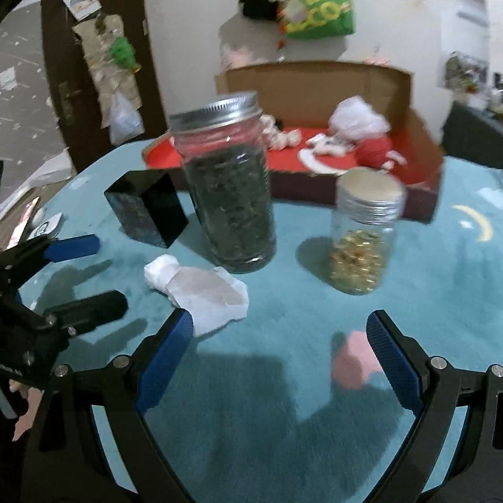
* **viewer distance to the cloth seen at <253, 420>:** 11 centimetres.
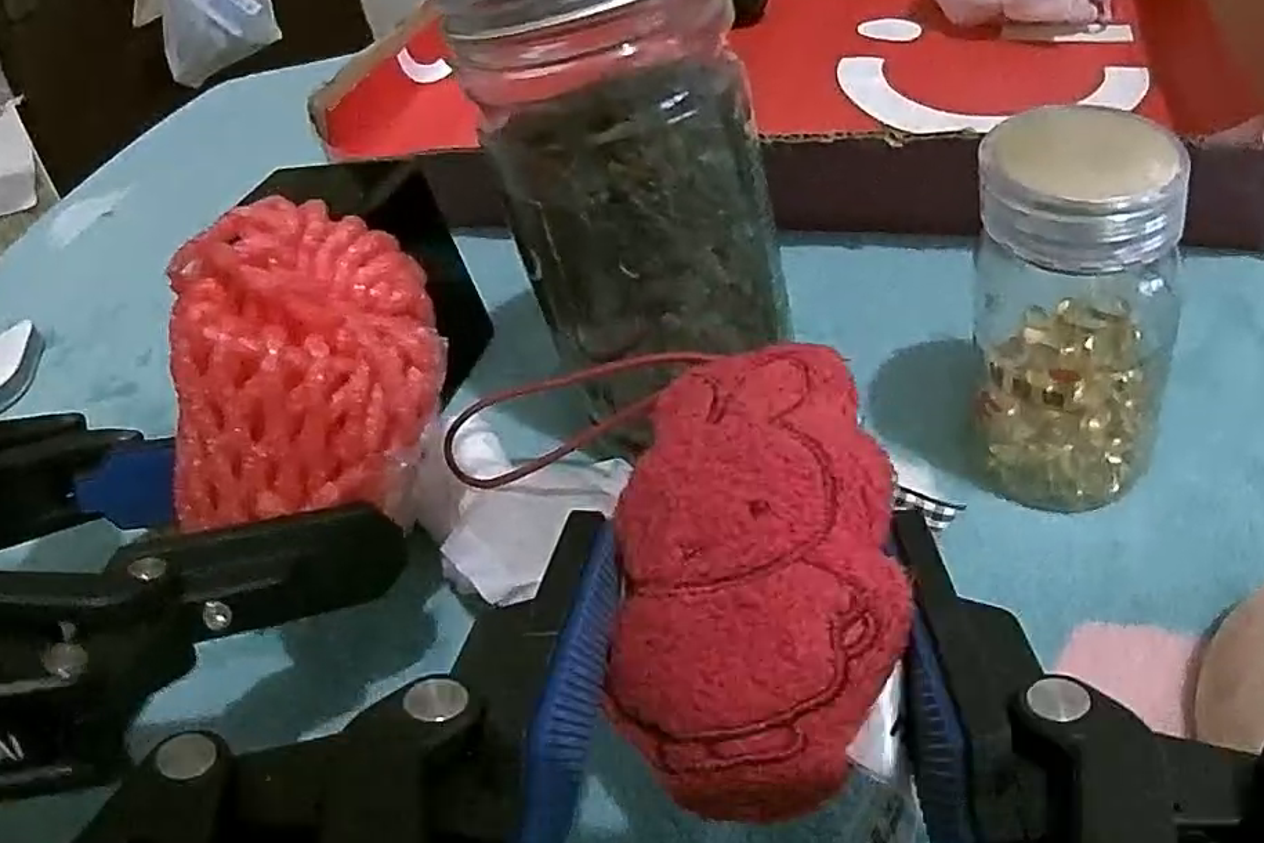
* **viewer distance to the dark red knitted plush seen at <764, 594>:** 9 centimetres.
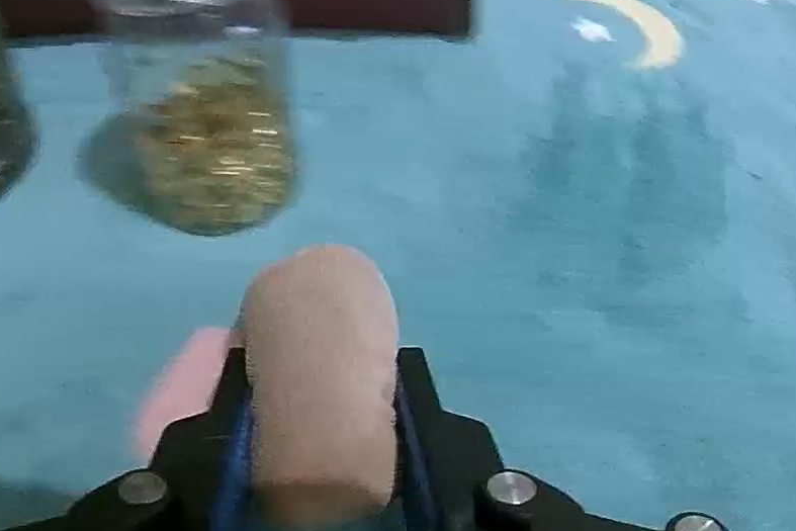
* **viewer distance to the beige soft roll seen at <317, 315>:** 11 centimetres.
